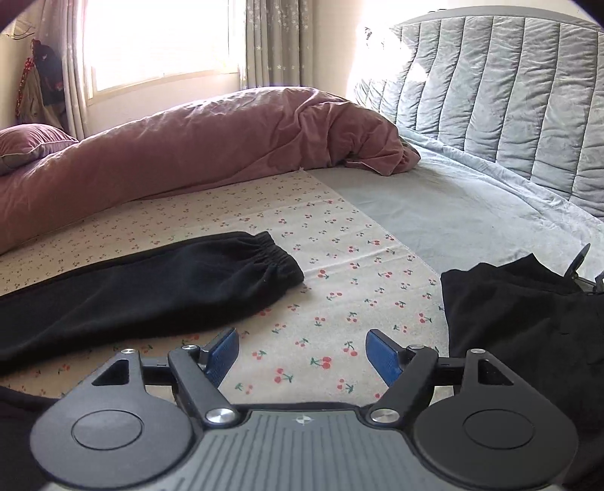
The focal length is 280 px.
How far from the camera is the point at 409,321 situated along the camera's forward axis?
10.32 inches

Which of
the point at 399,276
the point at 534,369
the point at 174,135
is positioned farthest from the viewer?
the point at 174,135

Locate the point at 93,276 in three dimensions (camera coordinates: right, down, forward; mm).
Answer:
(-296, 15, 309)

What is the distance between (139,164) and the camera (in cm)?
48.9

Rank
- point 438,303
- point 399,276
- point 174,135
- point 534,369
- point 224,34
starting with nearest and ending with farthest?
point 534,369 → point 438,303 → point 399,276 → point 174,135 → point 224,34

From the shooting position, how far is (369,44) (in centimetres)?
113.5

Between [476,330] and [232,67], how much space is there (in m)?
2.47

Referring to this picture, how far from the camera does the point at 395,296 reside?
0.29 m

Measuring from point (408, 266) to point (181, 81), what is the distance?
2.36 meters

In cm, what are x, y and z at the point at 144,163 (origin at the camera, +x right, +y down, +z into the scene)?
(-34.0, -21.5, 49.3)

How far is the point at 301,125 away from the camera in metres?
0.62

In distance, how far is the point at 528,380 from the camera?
15.4cm

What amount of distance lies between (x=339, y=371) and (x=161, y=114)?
67.0 centimetres

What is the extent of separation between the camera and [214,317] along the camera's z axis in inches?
10.02

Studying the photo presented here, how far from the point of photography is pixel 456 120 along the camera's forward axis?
764 mm

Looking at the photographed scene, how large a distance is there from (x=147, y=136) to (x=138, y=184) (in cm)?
10.9

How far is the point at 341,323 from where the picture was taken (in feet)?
0.86

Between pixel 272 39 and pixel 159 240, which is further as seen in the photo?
pixel 272 39

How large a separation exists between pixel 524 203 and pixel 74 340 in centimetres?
88.0

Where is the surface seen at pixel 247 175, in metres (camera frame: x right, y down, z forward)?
(-0.134, -0.207, 0.613)

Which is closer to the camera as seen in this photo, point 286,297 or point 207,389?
point 207,389

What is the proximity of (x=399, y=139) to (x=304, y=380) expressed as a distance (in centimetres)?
72.5

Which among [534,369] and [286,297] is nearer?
[534,369]
